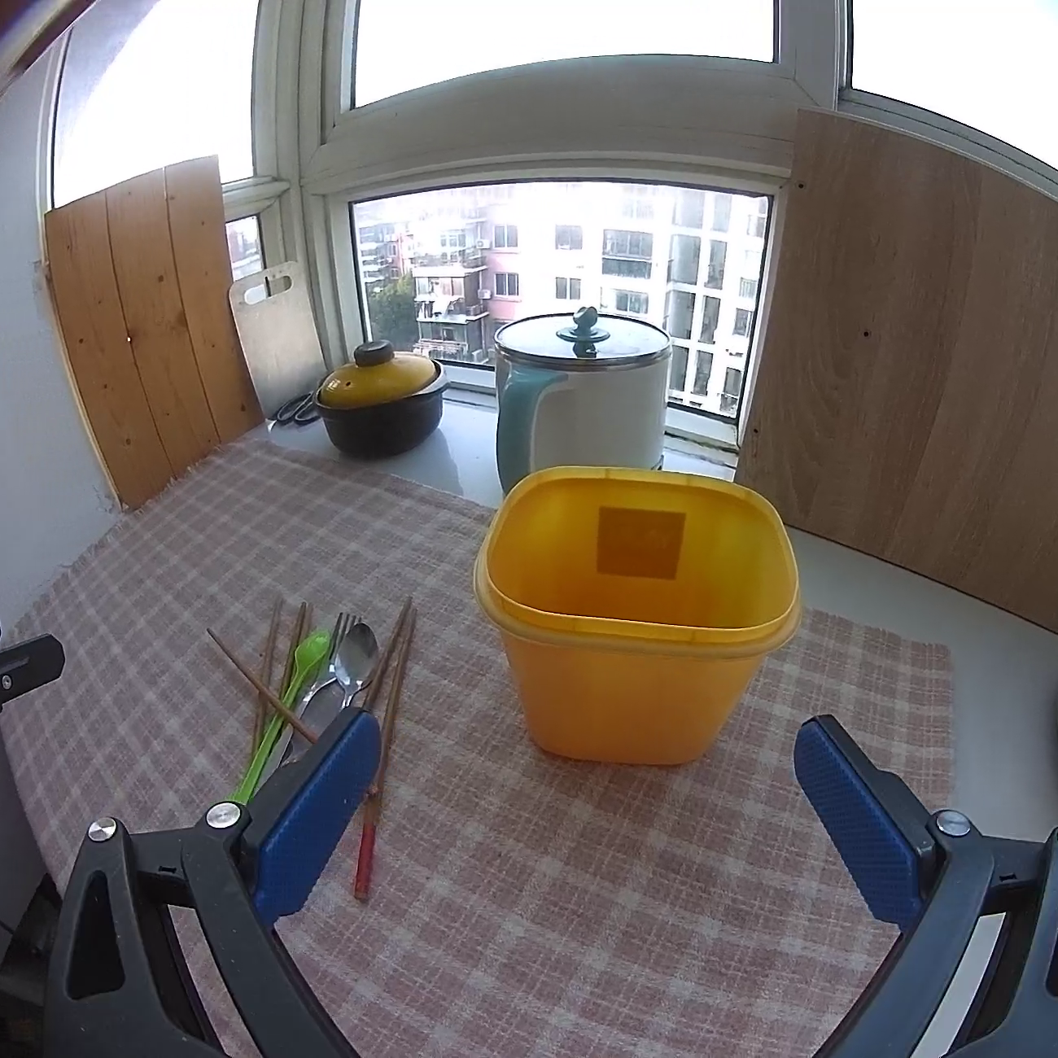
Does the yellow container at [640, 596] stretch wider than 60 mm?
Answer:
yes
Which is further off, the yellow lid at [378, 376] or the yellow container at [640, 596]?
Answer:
the yellow lid
